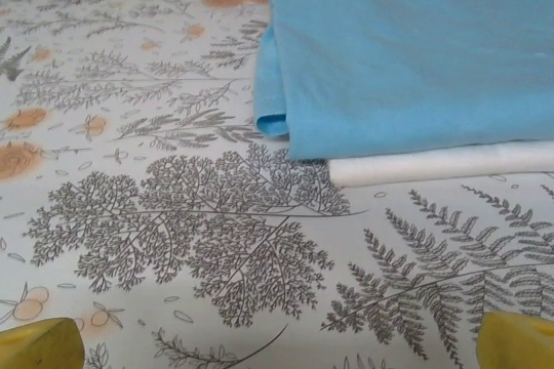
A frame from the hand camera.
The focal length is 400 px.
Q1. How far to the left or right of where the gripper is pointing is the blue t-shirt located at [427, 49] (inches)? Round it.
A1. right: 4 inches

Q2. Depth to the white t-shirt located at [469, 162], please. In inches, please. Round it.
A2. around 8 inches

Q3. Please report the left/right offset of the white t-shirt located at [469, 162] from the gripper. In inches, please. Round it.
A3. right: 4 inches

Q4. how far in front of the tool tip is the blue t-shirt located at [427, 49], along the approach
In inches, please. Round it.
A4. around 7 inches

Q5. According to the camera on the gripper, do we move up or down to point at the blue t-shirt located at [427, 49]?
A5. up

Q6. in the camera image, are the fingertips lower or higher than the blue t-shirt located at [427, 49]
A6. lower

